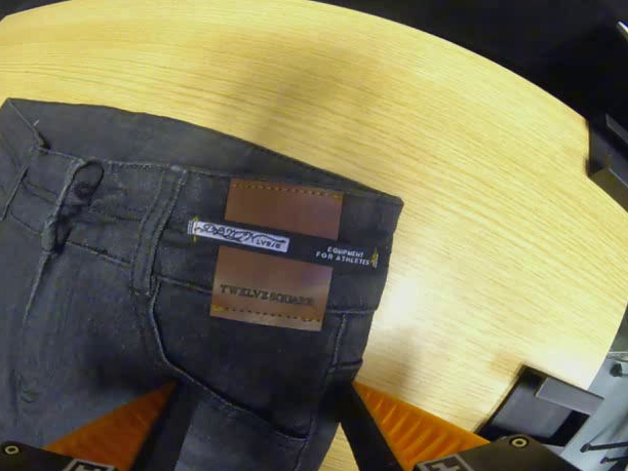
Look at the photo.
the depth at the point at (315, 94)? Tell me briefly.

170 millimeters from the camera.

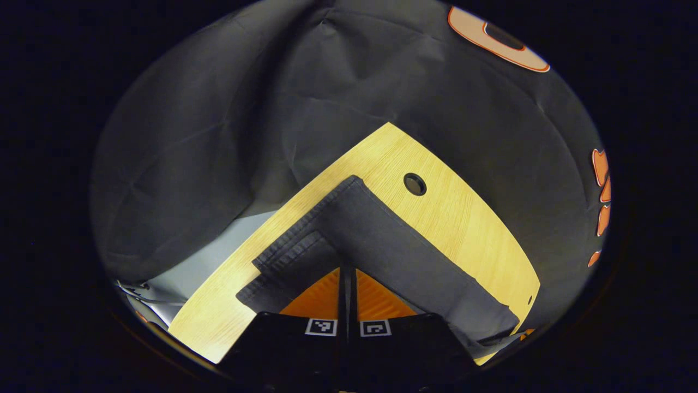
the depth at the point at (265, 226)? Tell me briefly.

217 millimeters from the camera.

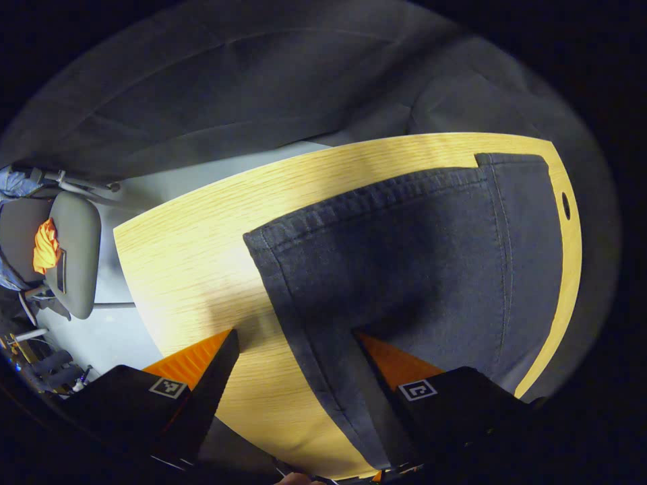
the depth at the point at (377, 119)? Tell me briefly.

646 millimeters from the camera.

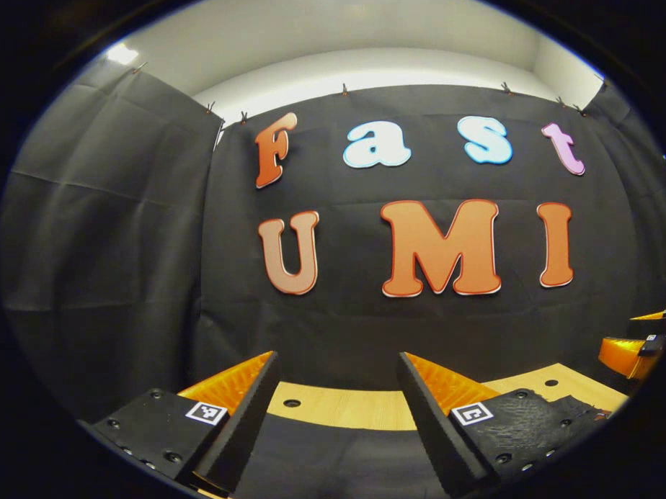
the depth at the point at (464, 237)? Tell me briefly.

652 millimeters from the camera.

